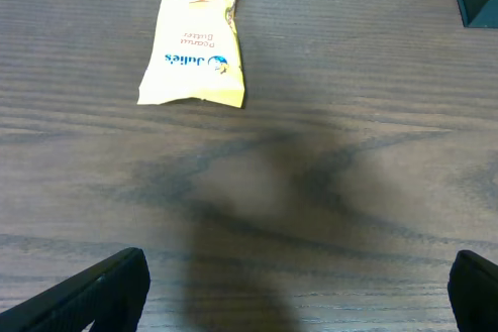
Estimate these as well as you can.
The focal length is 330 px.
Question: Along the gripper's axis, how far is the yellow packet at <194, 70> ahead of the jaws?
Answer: 13.7 centimeters.

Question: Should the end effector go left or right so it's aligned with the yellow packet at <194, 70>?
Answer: Left.

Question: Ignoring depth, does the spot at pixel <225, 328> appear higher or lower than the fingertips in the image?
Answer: Lower.

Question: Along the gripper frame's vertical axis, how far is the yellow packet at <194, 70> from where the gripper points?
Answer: Up by 2.7 centimeters.

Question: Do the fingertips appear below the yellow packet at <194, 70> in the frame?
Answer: Yes.

